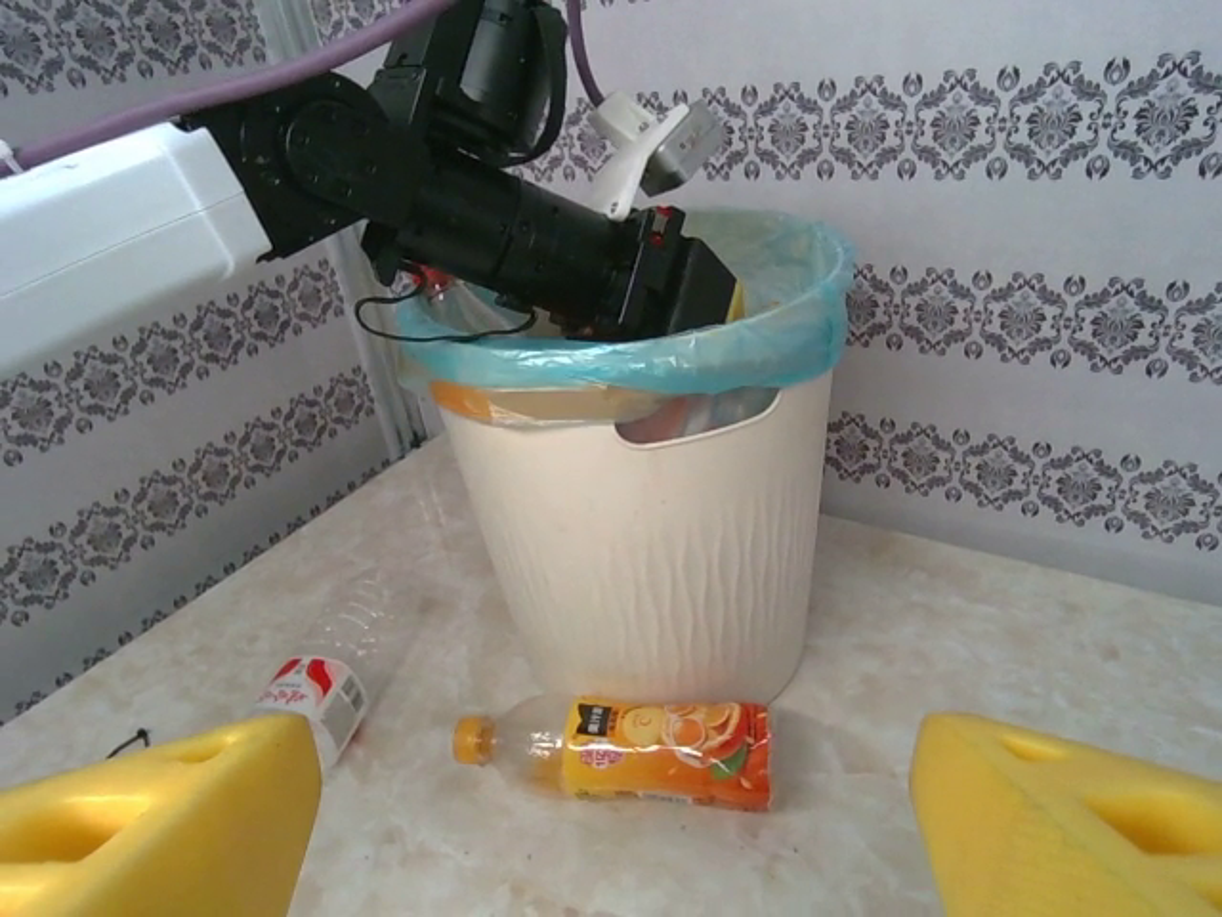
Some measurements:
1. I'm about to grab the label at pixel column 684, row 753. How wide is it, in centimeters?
Approximately 5.3 cm
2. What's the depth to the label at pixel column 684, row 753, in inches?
Approximately 17.4 in
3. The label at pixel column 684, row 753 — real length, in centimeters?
Approximately 12.1 cm
